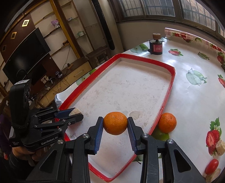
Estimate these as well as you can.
The depth of the table near <187, 101> is 15.2 cm.
The depth of the spot at pixel <45, 130> is 9.8 cm.
The depth of the orange near <167, 123> is 12.1 cm.
The depth of the dark jar near <156, 48> is 28.1 cm.
The depth of the spot at pixel <165, 123> is 12.3 cm.
The depth of the spot at pixel <118, 152> is 13.5 cm.
From where the picture was taken, the spot at pixel <87, 96> is about 23.9 cm away.
The actual distance between the orange near <167, 123> and the table near <187, 101> is close to 9.5 cm.
